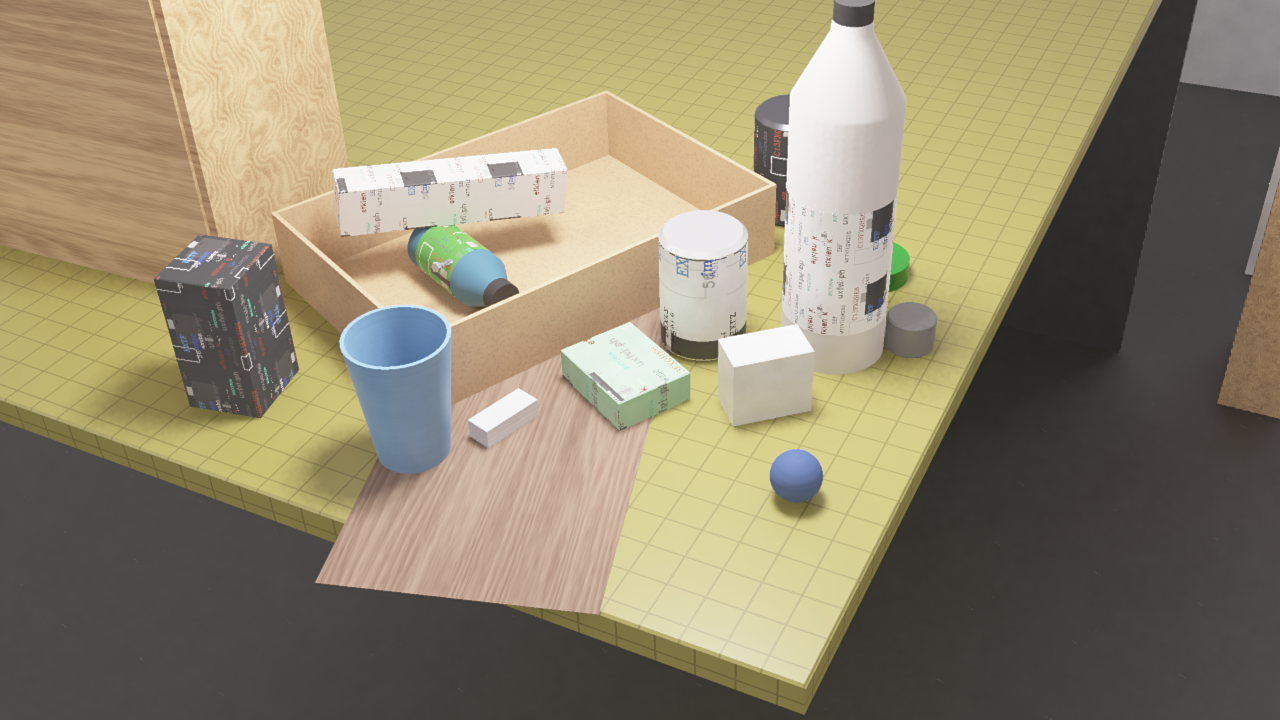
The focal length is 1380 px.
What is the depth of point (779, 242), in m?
1.324
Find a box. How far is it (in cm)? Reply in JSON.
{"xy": [765, 375], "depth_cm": 108.1}
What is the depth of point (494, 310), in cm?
111.7
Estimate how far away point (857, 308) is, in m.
1.117
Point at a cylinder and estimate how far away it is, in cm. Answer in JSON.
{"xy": [910, 330], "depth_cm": 115.1}
